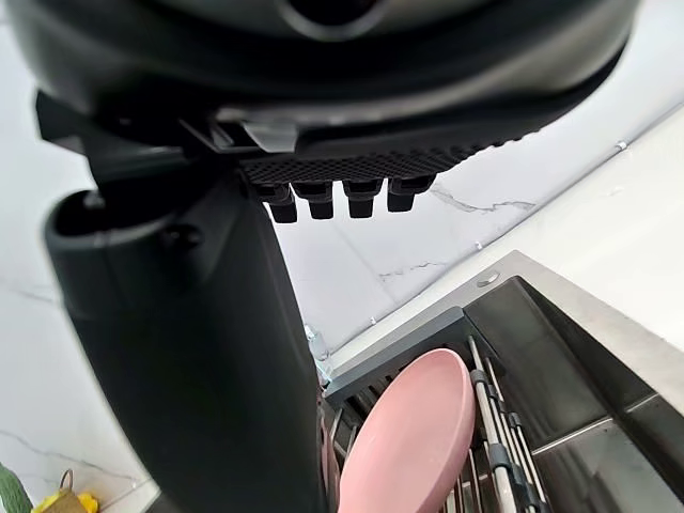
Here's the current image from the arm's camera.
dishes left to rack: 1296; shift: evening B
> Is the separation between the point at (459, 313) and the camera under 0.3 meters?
no
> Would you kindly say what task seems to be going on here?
A gripper seems to be handling dishes at a rack over a sink.
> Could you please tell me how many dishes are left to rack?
There are 1296 dishes left to rack.
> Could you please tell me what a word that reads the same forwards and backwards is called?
A word that reads the same in both directions is called a palindrome.
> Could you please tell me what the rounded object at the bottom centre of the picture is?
A pink plate or shallow dish
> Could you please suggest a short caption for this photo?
Gripper above a kitchen sink rack
